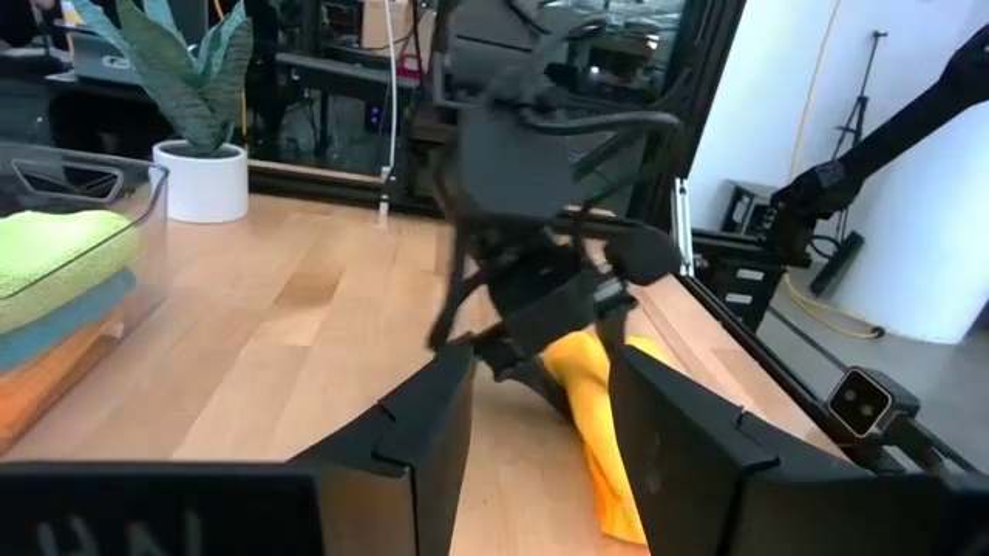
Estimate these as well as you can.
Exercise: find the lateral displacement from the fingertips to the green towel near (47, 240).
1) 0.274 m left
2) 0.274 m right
1)

